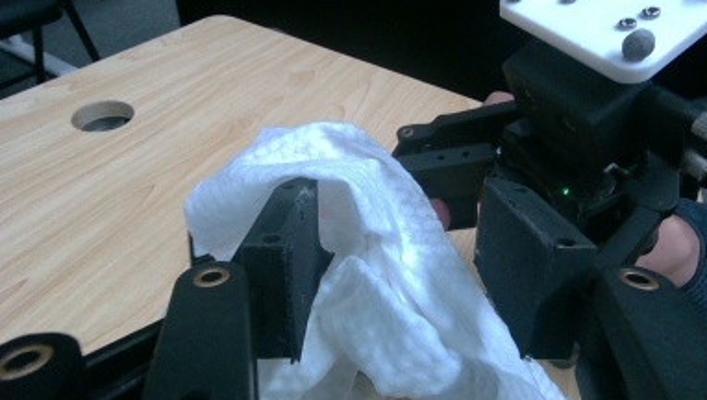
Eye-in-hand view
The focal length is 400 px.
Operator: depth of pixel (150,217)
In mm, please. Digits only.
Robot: 284
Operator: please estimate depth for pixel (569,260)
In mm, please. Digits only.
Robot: 71
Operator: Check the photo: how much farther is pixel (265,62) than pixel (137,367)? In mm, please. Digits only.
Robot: 392
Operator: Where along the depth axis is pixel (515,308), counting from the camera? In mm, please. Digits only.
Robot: 84
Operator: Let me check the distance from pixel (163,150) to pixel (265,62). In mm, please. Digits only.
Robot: 179
